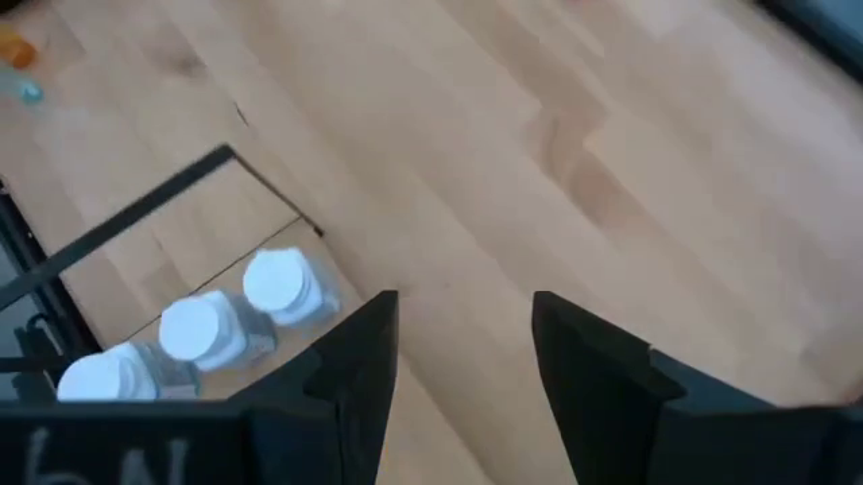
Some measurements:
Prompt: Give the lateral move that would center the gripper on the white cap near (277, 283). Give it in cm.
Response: 10.9 centimetres left

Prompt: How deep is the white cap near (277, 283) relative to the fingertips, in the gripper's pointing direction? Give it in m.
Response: 0.156 metres

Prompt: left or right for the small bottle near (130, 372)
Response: Left

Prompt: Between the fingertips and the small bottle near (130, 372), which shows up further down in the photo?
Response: The small bottle near (130, 372)

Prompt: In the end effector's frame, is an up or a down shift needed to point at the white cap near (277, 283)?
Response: Down

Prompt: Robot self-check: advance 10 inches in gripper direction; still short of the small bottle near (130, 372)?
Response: No

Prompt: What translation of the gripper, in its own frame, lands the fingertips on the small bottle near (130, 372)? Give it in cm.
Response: 20.3 centimetres left, 12.1 centimetres down and 13.5 centimetres forward

